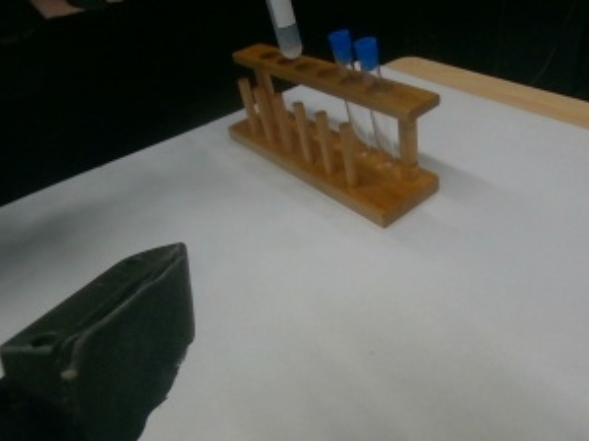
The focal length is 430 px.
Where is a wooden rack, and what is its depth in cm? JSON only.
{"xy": [379, 184], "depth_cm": 35.7}
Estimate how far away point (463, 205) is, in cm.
34.6
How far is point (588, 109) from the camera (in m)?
0.482
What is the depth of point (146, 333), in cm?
7.1
